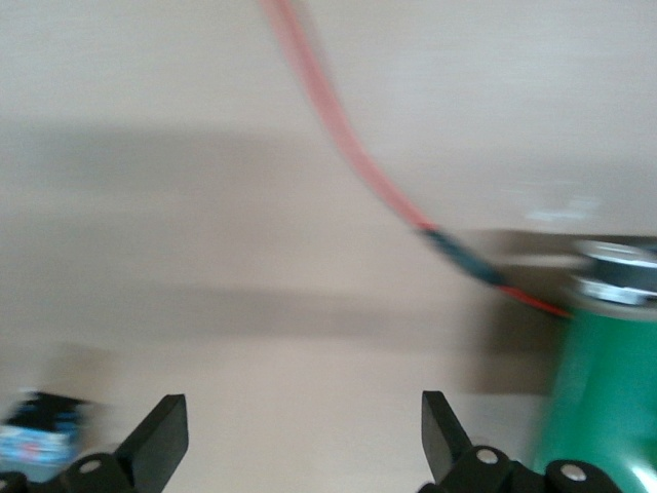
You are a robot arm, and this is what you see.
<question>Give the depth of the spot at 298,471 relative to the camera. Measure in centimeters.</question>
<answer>28.5</answer>
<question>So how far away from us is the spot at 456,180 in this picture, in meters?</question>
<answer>0.218</answer>
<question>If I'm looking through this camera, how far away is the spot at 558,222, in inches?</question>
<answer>9.0</answer>
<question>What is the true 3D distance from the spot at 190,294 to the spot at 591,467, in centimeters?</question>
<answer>20.2</answer>
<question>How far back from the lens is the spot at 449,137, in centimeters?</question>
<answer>21.0</answer>
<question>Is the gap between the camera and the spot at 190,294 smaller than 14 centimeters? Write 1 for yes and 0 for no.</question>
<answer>0</answer>
